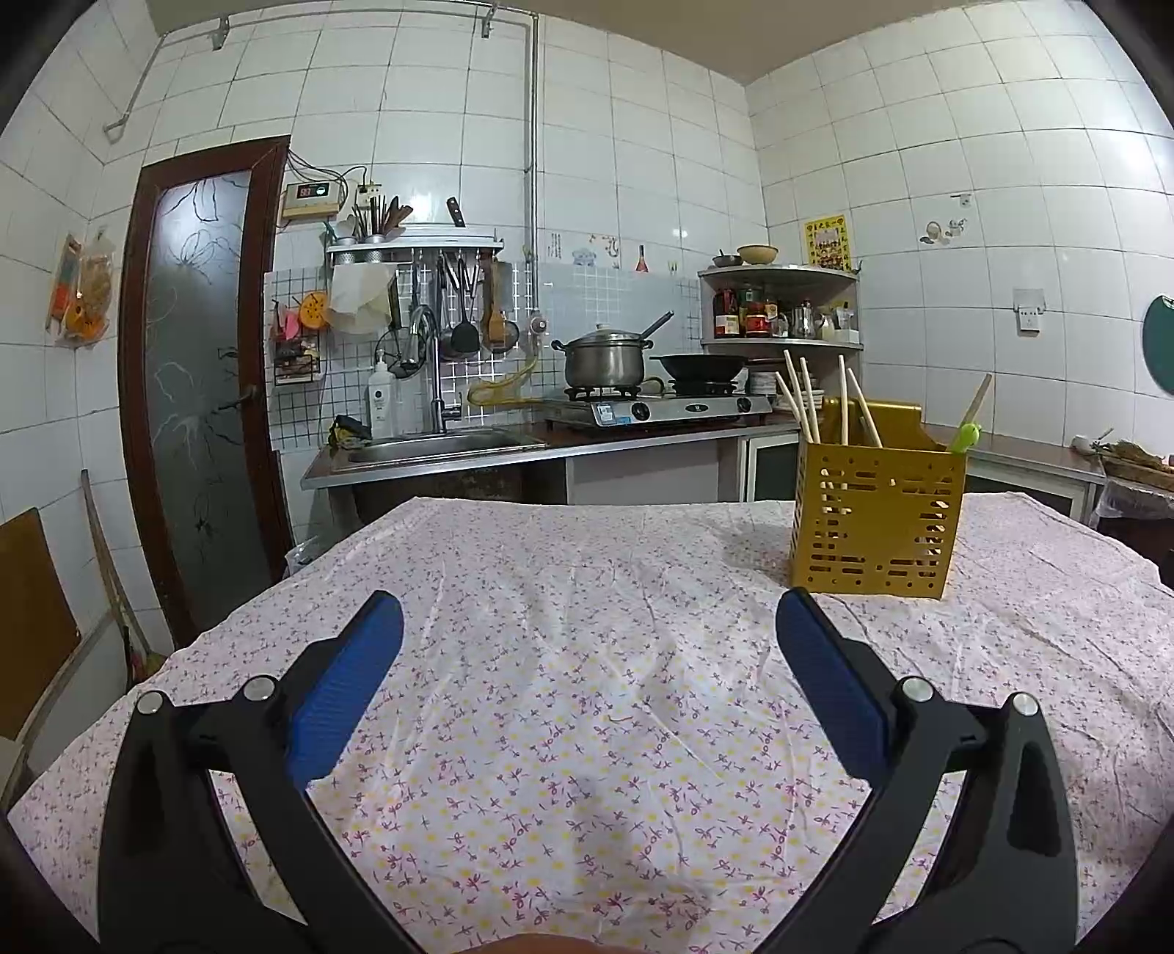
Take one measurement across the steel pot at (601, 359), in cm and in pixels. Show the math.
True size ≈ 18.0 cm
Opposite edges: (612, 329), (624, 388)
Size in pixels = sqrt((624 - 612)^2 + (388 - 329)^2) = 60 px
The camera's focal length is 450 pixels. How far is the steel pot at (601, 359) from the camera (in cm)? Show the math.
Depth = focal length * true size / size in pixels = 450 * 18.0 / 60 = 135.0 cm
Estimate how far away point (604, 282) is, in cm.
169.0
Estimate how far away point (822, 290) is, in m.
1.79
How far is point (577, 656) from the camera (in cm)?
28.2
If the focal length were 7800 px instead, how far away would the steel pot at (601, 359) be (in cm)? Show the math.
Depth = focal length * true size / size in pixels = 7800 * 18.0 / 60 = 2340.0 cm
